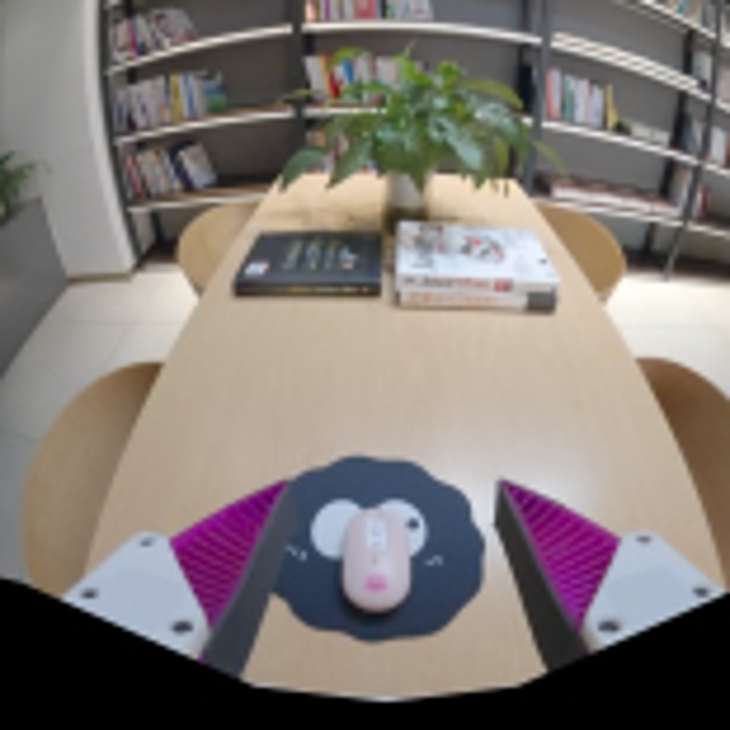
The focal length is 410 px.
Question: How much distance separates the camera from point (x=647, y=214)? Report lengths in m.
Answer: 1.83 metres

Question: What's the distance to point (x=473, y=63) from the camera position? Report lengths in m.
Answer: 1.60 metres

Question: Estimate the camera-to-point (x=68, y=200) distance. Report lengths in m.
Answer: 1.82 metres

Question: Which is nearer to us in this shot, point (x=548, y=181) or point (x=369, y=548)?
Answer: point (x=369, y=548)

